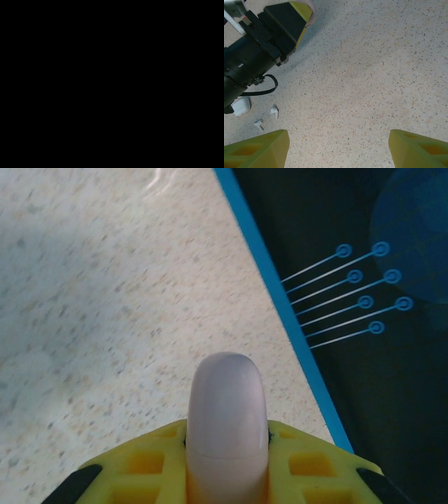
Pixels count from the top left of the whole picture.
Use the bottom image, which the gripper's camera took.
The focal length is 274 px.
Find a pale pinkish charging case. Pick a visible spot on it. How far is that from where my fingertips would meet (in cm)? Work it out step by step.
Where the fingertips would meet: pixel (227, 435), depth ≈ 9.3 cm
Pale pinkish charging case: pixel (226, 392), depth ≈ 6.8 cm
Forward = object depth - fingertip depth = 6.8 - 9.3 = -2.5 cm
Right of the fingertips ≈ -0.1 cm
Down from the fingertips ≈ -2.0 cm
Total distance = √(forward² + right² + down²) = √((-2.5)² + (-0.1)² + (-2.0)²) = 3.2 cm
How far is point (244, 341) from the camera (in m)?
0.284
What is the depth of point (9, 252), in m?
0.147
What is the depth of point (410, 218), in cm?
30.9
